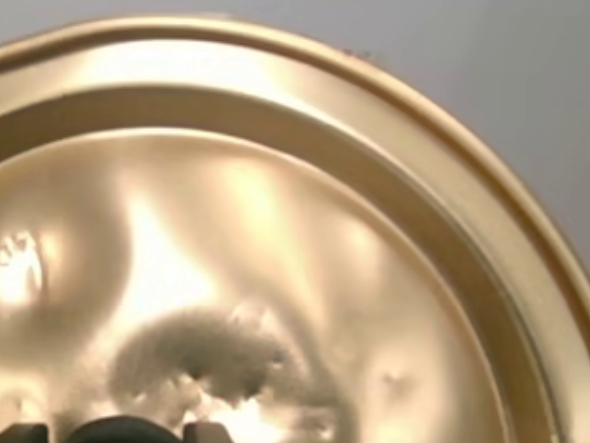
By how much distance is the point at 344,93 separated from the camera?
0.449ft

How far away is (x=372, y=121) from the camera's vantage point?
136mm

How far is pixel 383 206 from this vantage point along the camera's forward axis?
0.141 m

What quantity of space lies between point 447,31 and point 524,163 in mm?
129

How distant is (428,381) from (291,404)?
0.026 meters

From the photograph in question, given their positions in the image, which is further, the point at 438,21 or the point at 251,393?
the point at 438,21

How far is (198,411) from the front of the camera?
133 millimetres

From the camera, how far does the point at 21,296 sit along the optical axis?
135 mm

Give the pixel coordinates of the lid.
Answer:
(147,296)

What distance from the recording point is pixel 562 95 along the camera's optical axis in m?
0.539

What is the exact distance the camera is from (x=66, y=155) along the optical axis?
140 mm

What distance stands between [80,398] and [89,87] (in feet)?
0.192

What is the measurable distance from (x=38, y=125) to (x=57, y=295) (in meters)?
0.033

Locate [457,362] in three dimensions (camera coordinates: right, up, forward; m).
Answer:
(0.029, -0.026, 0.138)

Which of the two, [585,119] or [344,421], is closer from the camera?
[344,421]

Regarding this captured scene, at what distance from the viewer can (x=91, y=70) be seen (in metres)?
0.136

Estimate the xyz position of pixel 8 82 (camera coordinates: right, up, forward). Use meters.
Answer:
(-0.054, 0.026, 0.135)
